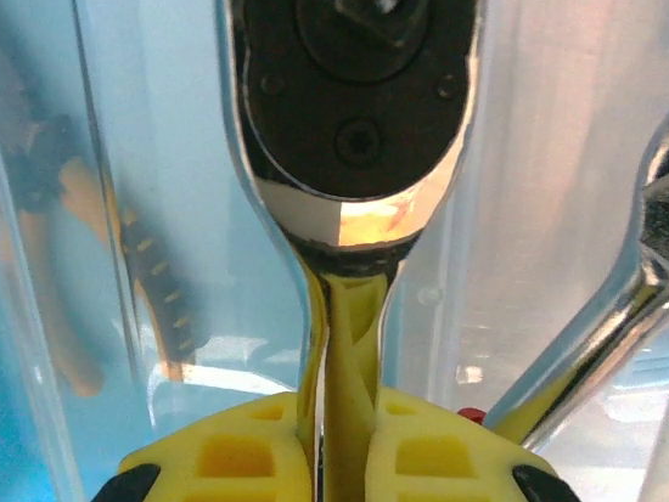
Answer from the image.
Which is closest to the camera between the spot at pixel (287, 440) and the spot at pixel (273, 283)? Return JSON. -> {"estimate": "spot at pixel (287, 440)"}
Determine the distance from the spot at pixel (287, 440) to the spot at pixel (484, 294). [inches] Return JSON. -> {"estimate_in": 5}
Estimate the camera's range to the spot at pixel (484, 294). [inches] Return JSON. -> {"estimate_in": 7}
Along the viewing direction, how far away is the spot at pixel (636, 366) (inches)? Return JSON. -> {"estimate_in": 7}
